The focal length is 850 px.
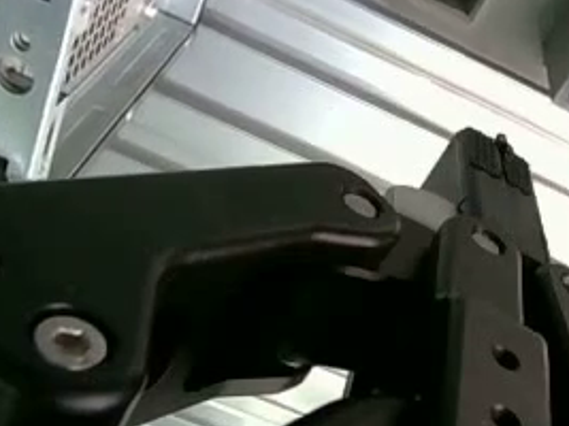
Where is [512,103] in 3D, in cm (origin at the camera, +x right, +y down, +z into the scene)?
(10.2, -4.9, 36.8)

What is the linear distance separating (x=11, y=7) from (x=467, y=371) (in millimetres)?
149

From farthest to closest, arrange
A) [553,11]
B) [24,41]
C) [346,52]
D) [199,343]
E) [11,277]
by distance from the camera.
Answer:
[346,52] > [553,11] > [24,41] > [199,343] > [11,277]

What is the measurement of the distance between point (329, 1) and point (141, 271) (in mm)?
292

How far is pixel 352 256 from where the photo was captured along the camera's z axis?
0.359 ft

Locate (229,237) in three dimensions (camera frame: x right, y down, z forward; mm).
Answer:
(-6, 3, 97)

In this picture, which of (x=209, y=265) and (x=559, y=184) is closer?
(x=209, y=265)

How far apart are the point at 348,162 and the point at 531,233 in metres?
0.266

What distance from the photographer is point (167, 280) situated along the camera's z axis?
0.091 metres

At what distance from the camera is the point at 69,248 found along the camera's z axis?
0.086 metres

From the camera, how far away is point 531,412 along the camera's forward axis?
0.085 m

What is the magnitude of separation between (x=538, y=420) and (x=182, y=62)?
0.327m

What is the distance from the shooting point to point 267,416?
499 millimetres

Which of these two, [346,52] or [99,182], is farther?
[346,52]

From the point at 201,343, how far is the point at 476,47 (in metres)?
0.280

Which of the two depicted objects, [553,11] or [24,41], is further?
[553,11]

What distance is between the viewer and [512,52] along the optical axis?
35.1 cm

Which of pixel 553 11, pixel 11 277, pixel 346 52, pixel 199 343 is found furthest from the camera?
pixel 346 52

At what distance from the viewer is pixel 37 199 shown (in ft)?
0.297

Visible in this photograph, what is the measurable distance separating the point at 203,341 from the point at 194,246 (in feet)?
0.053

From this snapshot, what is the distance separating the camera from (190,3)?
1.194 feet

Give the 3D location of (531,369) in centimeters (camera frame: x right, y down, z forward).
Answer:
(2.8, 1.8, 9.2)

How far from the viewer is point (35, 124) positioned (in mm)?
213
